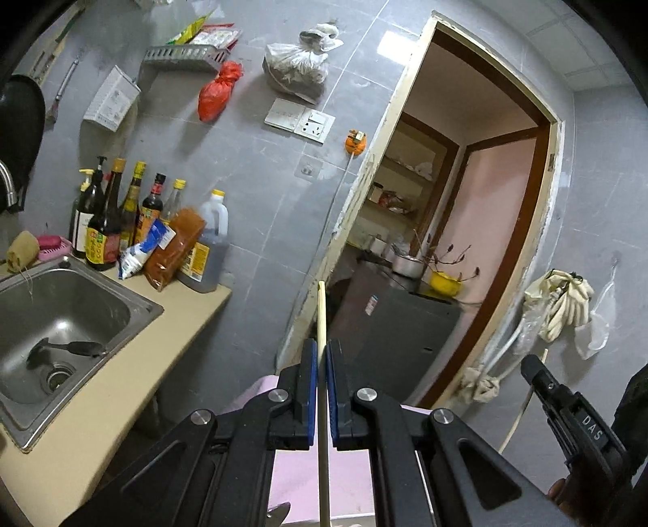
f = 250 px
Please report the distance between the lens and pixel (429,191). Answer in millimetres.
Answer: Estimated at 1861 millimetres.
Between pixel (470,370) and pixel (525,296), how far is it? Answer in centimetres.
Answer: Approximately 35.3 centimetres.
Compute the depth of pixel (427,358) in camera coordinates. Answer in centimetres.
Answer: Depth: 126.2 centimetres.
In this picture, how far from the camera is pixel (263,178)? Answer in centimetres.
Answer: 60.4 centimetres from the camera.
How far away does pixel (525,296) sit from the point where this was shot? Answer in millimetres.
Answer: The depth is 692 millimetres.
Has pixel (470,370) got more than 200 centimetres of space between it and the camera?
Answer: No.
